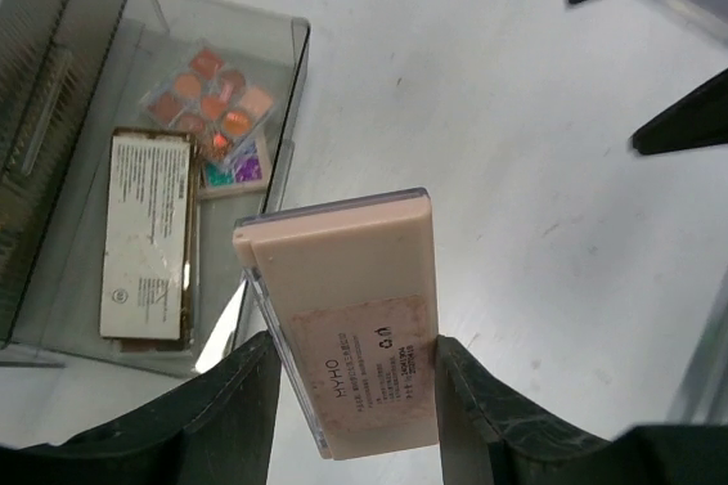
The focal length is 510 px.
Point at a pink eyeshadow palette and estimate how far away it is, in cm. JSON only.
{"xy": [210, 99], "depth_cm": 33.7}
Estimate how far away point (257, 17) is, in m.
0.38
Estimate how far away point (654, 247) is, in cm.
39.0
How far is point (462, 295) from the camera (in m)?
0.36
